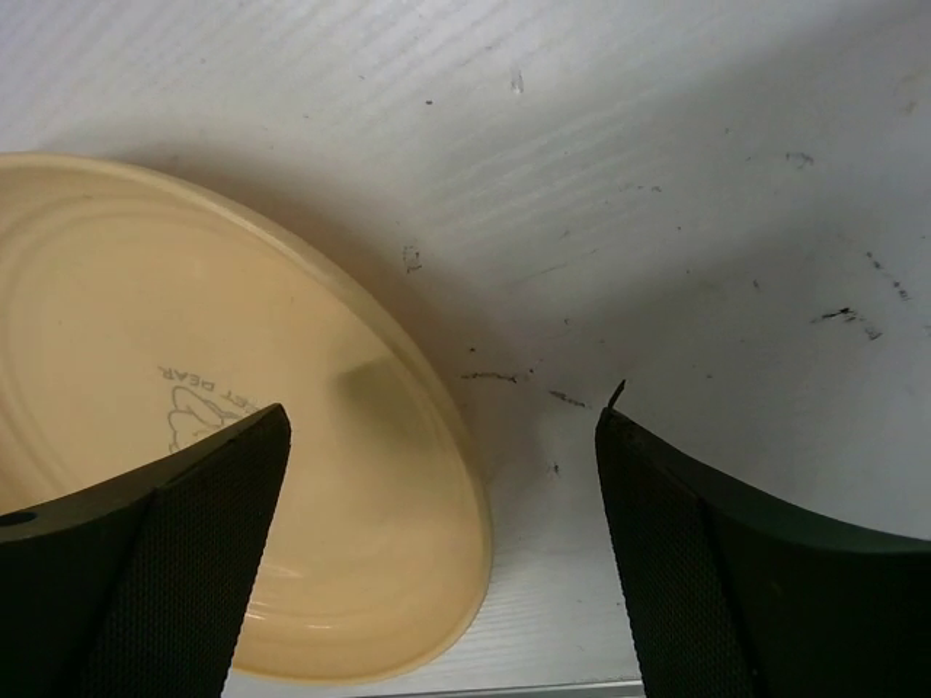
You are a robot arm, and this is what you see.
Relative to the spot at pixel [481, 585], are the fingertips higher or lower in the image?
Higher
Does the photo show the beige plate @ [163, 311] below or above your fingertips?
Above
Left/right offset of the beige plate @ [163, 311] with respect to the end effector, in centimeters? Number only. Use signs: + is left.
8.3
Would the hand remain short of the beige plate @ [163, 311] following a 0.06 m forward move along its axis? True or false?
False
